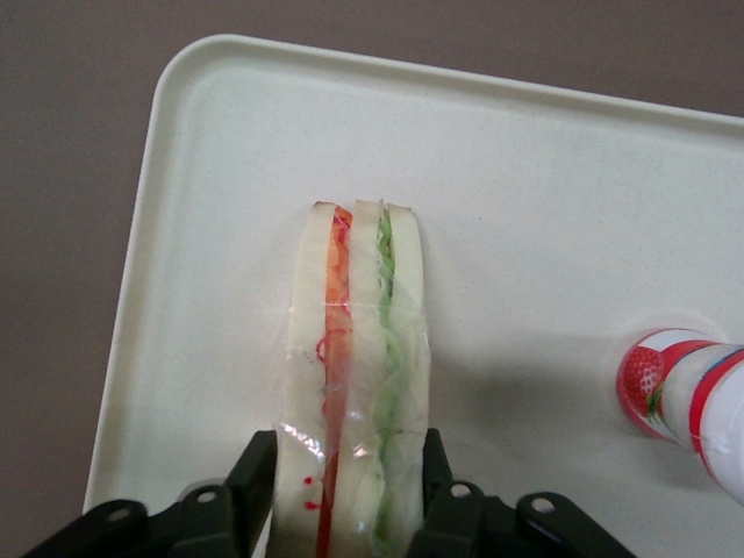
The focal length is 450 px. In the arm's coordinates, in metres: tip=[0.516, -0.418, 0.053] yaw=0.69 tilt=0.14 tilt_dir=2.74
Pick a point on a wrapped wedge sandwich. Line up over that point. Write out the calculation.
Wrapped wedge sandwich: pixel (357, 384)
Spot straight below the gripper: (342, 430)
Gap right in the picture ≈ 0.009 m
Gap up in the picture ≈ 0.024 m
Picture right, in the arm's axes = (cos(yaw), sin(yaw)) = (cos(0.69), sin(0.69)) = (0.771, 0.637)
Picture up, in the arm's axes = (-sin(yaw), cos(yaw)) = (-0.637, 0.771)
Move = gap right × picture right + gap up × picture up = 0.009 × (0.771, 0.637) + 0.024 × (-0.637, 0.771) = (-0.008, 0.024) m
New position = tip + move = (0.516, -0.418) + (-0.008, 0.024) = (0.508, -0.394) m
Distance to move = √((-0.008)² + 0.024²) = 0.025 m
Lined up before the move (within 0.02 m)? 0.025 ≥ 0.02, so no
